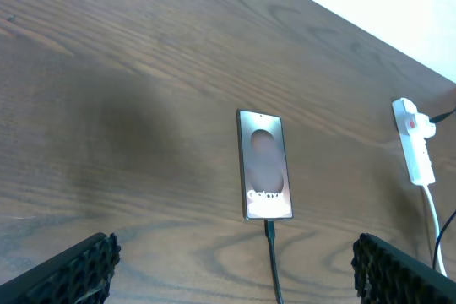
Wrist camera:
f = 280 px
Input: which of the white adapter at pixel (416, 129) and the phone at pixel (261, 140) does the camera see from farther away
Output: white adapter
